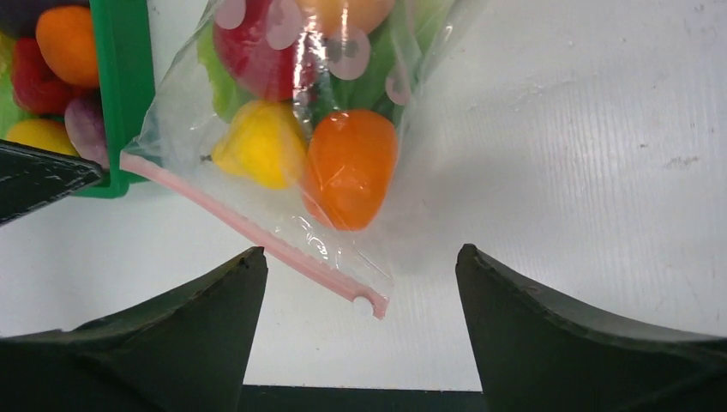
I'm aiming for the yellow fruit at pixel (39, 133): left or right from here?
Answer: Left.
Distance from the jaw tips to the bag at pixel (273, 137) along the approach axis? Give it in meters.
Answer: 0.101m.
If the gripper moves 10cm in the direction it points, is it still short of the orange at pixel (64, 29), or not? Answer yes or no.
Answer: Yes.
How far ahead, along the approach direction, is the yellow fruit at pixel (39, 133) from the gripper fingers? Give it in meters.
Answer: 0.229m.
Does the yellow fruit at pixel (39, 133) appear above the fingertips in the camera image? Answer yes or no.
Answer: Yes.
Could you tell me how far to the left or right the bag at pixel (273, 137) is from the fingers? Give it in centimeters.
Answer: 5.3cm left.
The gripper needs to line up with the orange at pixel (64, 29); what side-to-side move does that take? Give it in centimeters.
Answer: 26.3cm left.
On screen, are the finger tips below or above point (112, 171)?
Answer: Below.
